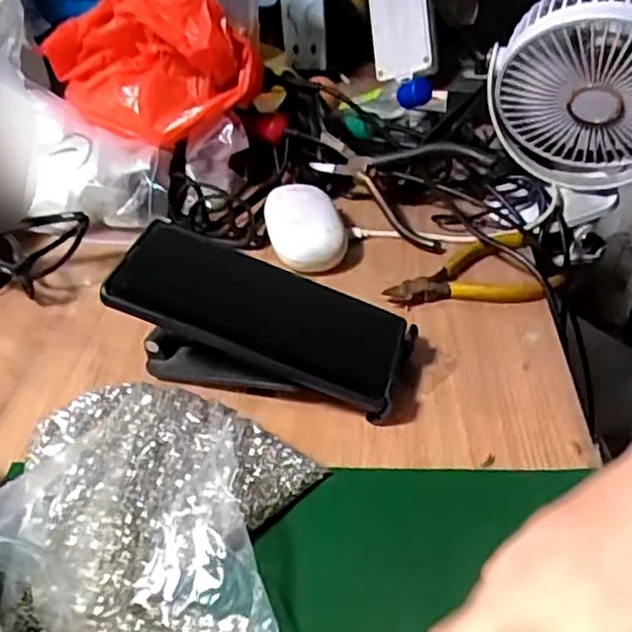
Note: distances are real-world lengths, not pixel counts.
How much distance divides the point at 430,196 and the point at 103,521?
37.3 cm

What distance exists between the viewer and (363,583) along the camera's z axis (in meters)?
0.31

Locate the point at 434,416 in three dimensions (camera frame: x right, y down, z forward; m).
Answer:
(0.066, 0.057, 0.386)

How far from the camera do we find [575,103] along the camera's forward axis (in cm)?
51.5

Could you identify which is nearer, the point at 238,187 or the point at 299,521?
the point at 299,521

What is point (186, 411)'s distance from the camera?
35.6 cm

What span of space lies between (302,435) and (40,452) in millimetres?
132

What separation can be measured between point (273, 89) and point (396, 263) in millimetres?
233

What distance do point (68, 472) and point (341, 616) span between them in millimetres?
143

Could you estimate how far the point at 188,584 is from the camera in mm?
293

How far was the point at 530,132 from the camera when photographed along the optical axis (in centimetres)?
56.6

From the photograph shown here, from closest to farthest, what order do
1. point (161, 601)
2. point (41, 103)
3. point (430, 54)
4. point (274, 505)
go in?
1. point (161, 601)
2. point (274, 505)
3. point (41, 103)
4. point (430, 54)

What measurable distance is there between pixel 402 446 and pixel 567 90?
311mm

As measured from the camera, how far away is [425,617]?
0.29 meters

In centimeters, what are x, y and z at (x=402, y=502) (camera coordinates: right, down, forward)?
(4.3, 9.3, 34.2)

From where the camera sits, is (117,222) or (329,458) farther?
(117,222)

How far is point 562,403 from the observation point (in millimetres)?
385

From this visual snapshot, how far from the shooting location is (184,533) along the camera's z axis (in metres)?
0.31

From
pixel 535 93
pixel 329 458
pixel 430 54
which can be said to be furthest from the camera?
pixel 430 54

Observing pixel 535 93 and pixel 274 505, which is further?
pixel 535 93

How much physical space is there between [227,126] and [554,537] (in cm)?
44.8

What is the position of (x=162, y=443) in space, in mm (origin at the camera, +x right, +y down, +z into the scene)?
(-74, 62, 338)

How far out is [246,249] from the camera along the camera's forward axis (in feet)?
1.78
